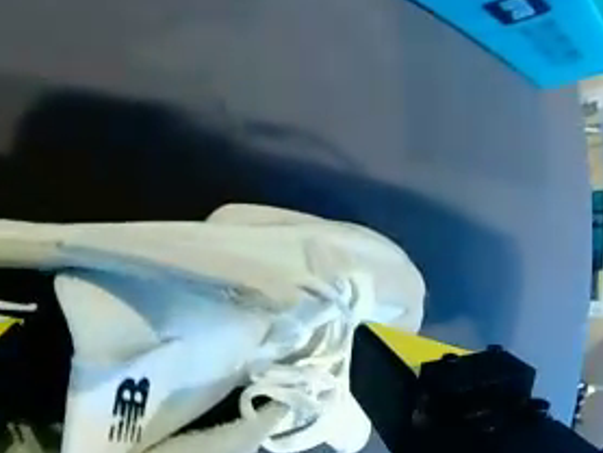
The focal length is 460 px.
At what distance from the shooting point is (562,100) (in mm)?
657

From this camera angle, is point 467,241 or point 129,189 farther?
point 467,241

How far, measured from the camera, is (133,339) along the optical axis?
9.2cm

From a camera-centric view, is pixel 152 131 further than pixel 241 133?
No

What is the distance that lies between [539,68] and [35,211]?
21.89 inches

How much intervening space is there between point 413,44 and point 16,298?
334 mm

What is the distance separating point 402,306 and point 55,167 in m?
0.17

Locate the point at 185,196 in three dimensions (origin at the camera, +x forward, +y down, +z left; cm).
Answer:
(20.9, -1.4, 5.4)

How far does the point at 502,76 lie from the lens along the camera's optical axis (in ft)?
1.55

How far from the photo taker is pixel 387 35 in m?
0.32

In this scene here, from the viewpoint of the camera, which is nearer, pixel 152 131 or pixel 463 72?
pixel 152 131

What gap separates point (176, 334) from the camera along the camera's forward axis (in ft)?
0.33

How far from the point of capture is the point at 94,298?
8.9cm

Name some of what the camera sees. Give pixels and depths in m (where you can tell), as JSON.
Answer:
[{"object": "tongue", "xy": [107, 393], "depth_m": 0.085}, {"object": "laces", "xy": [313, 378]}]

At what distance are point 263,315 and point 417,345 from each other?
0.04m

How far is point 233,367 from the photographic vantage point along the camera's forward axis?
12.3 centimetres

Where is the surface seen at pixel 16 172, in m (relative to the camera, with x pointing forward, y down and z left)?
(0.156, -0.020, 0.113)

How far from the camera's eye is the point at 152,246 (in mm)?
102
